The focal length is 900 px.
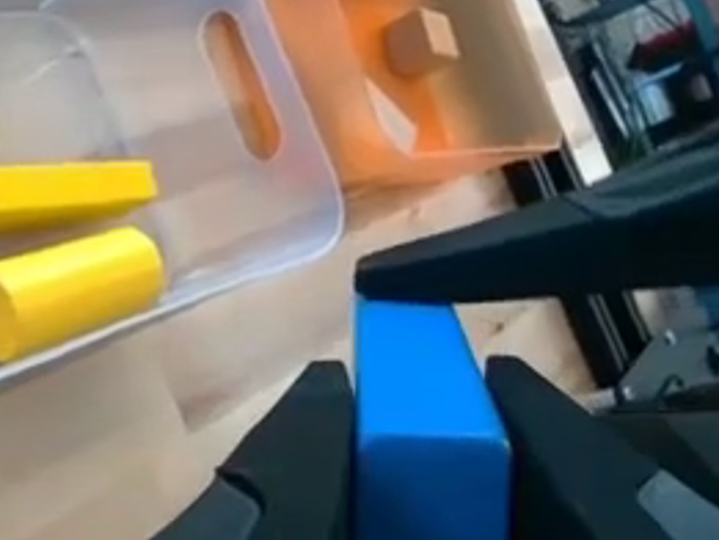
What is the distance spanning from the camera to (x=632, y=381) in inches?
23.63

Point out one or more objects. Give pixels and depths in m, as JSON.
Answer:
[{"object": "orange bin", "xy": [508, 97], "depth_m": 0.539}, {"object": "plain wood cube", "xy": [417, 39], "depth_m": 0.518}, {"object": "blue bar", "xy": [428, 472], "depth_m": 0.080}]

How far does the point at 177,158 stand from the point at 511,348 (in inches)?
10.04

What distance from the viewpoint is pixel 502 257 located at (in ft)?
0.45

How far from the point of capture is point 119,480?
30.8 centimetres

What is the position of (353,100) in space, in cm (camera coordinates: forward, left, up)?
(39.1, 0.3, 7.4)

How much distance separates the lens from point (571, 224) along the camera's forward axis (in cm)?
13.6

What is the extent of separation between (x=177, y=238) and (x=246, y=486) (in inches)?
11.60

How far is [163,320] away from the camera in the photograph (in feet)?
1.13

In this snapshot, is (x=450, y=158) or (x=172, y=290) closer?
(x=172, y=290)

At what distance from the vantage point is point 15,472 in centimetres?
27.9

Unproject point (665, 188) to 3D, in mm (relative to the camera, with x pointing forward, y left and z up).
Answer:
(138, -47, 13)

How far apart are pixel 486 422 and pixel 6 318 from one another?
0.698 feet

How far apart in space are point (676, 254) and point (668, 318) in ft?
1.94

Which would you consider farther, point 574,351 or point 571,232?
point 574,351

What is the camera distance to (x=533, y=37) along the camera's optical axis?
0.72 metres

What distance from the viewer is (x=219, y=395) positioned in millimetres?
354

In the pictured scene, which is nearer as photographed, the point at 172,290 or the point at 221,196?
the point at 172,290
